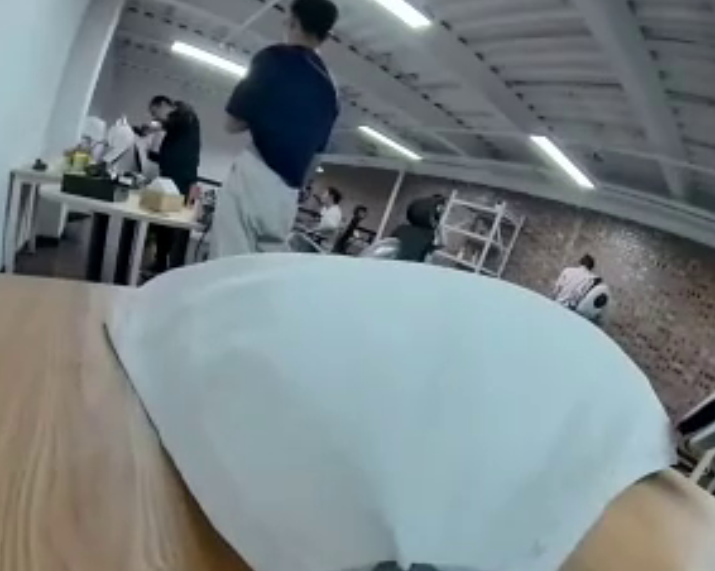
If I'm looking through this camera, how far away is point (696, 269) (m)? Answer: 3.513
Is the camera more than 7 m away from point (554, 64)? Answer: nope
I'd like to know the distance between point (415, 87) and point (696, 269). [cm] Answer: 413.8
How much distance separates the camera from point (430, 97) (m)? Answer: 5.167
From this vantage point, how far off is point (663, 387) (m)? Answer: 3.446
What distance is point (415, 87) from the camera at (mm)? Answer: 5005
